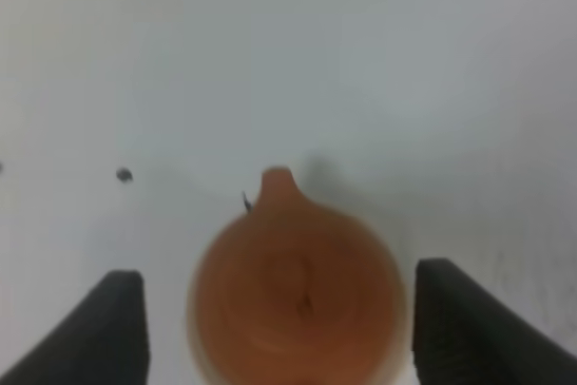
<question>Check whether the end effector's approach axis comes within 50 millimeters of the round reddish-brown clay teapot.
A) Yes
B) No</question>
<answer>B</answer>
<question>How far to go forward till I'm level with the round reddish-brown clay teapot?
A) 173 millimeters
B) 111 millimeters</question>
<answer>B</answer>
